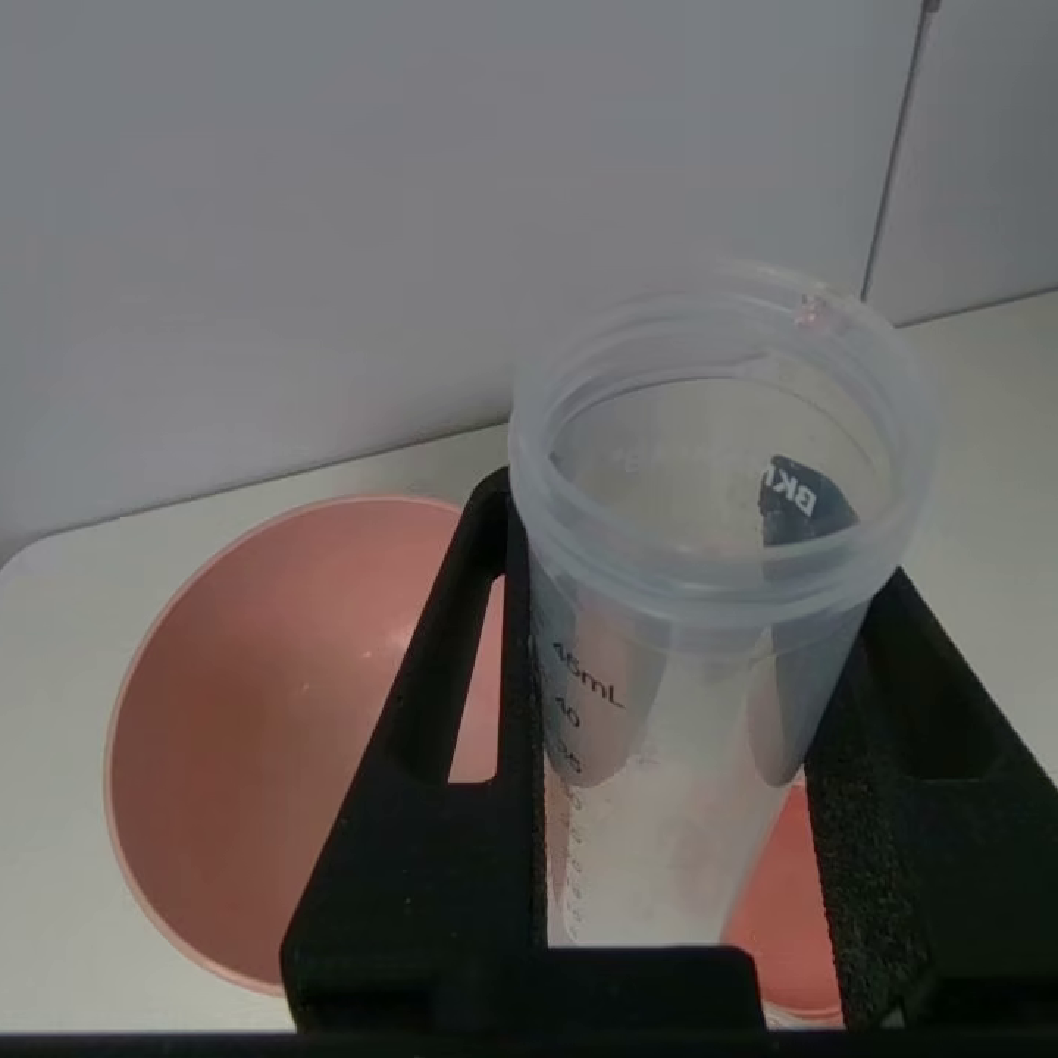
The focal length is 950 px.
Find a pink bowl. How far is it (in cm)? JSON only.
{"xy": [268, 659], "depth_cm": 33.0}
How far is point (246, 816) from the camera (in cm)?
31.1
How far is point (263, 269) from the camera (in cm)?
30.2
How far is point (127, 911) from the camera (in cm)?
34.7
